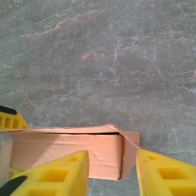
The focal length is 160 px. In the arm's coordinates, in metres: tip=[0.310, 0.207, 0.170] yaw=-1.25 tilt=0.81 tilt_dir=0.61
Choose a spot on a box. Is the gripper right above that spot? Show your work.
Box: at (61, 149)
Where the gripper would land: (128, 153)
Error right in the image ≈ -0.065 m
Error up in the image ≈ 0.004 m
Image right, in the arm's axes = (cos(yaw), sin(yaw)) = (cos(-1.25), sin(-1.25)) = (0.315, -0.949)
Image up, in the arm's axes = (-sin(yaw), cos(yaw)) = (0.949, 0.315)
Move = error right × image right + error up × image up = -0.065 × (0.315, -0.949) + 0.004 × (0.949, 0.315) = (-0.017, 0.063) m
New position = tip + move = (0.310, 0.207) + (-0.017, 0.063) = (0.293, 0.270) m
Distance to move = √((-0.017)² + 0.063²) = 0.065 m
Lined up (within 0.02 m)? 0.065 ≥ 0.02, so no
